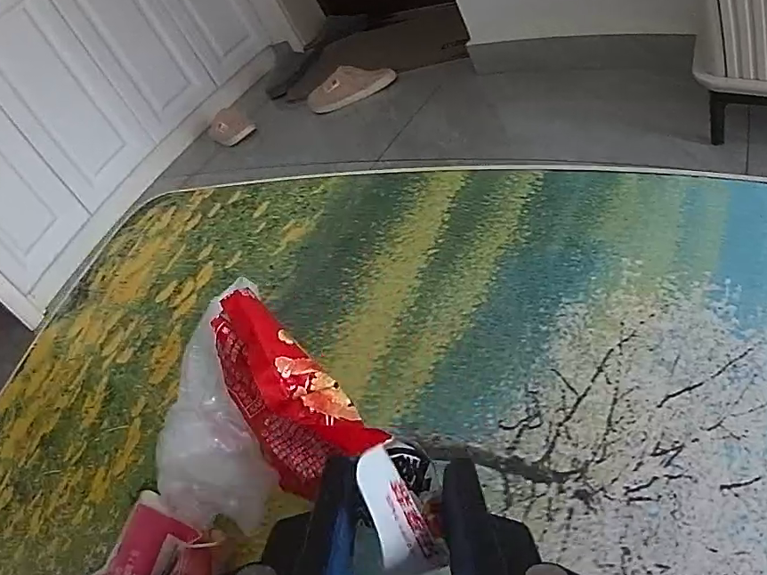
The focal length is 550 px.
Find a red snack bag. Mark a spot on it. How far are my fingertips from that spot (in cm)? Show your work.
Where the fingertips would meet: pixel (402, 486), depth ≈ 12.9 cm
Red snack bag: pixel (300, 417), depth ≈ 13.9 cm
Forward = object depth - fingertip depth = 13.9 - 12.9 = 1.0 cm
Right of the fingertips ≈ -2.6 cm
Down from the fingertips ≈ -1.6 cm
Distance = √(forward² + right² + down²) = √(1.0² + (-2.6)² + (-1.6)²) = 3.2 cm
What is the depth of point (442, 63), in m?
1.438
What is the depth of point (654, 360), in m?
0.145
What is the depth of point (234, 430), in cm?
15.8
